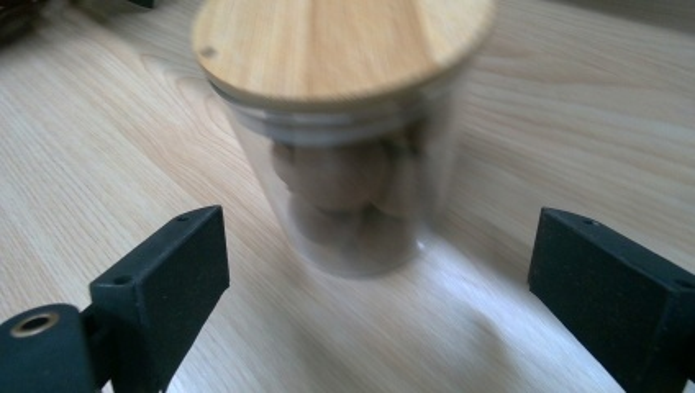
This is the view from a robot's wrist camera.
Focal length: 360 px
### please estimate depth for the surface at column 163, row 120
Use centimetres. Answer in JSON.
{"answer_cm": 19.1}

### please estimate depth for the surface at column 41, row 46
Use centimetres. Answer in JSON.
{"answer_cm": 24.2}

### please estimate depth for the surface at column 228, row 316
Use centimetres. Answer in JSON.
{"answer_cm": 12.7}

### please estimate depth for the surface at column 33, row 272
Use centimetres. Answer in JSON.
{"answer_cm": 14.4}

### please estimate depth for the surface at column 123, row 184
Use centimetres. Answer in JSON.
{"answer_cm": 16.6}

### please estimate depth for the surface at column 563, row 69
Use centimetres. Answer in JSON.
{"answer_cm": 19.2}

